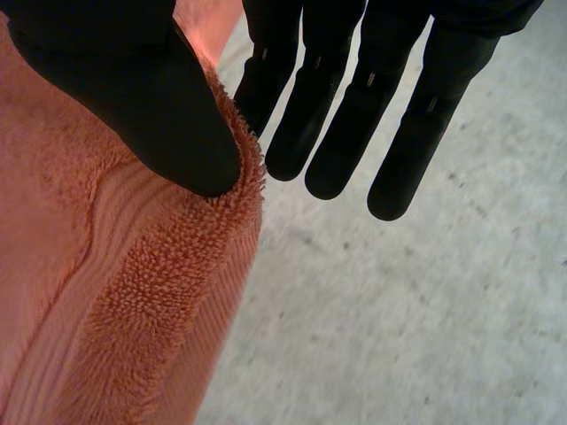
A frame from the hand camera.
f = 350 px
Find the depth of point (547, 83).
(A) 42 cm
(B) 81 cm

(B)

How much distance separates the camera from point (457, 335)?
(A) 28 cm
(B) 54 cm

(B)

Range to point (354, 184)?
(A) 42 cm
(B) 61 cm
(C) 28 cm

(B)

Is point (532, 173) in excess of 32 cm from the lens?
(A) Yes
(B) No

(A)

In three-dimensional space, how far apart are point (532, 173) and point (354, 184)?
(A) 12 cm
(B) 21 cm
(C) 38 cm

(C)

